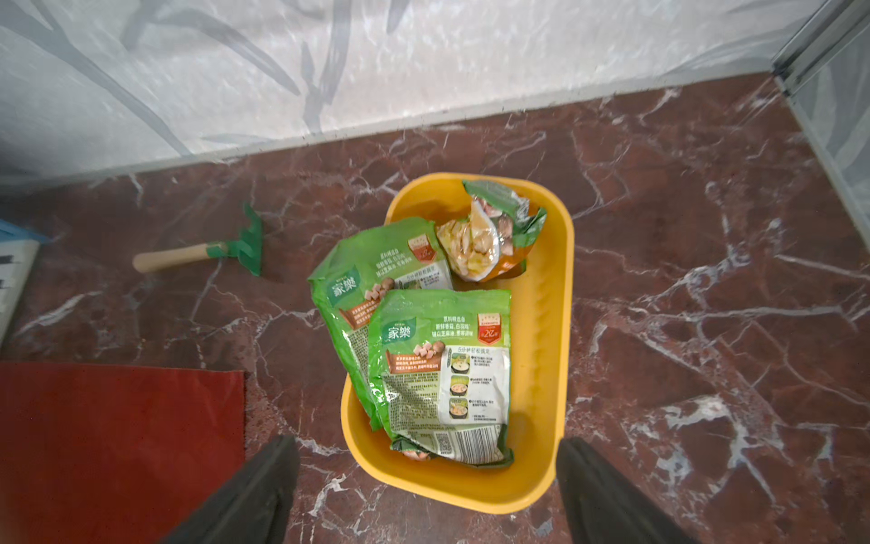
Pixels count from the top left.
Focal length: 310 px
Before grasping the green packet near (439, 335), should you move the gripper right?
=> Yes
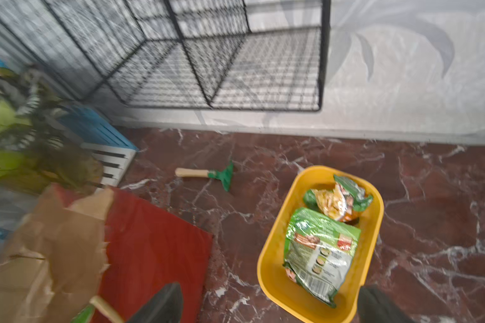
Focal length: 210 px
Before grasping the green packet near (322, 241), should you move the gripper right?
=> Yes
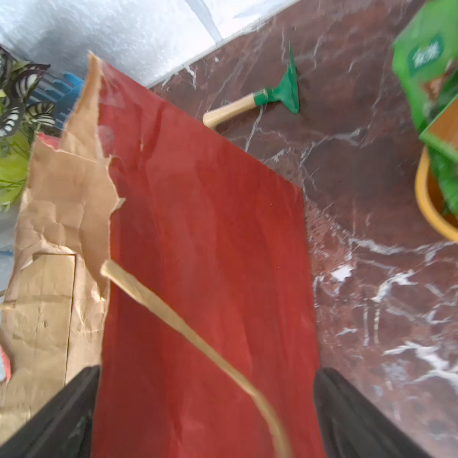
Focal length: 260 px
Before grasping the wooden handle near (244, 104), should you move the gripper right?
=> Yes
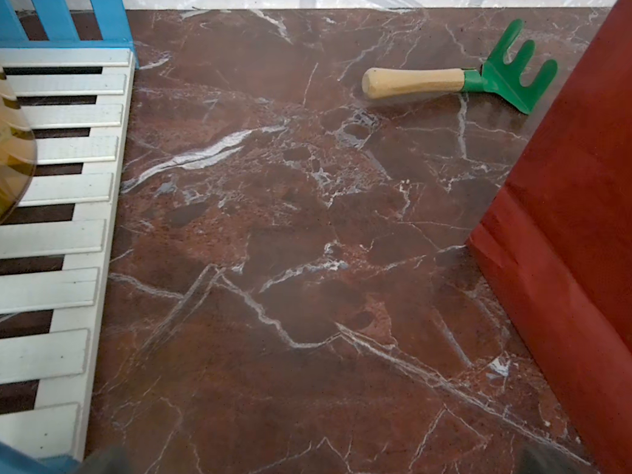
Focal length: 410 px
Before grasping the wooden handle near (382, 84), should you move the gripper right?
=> Yes
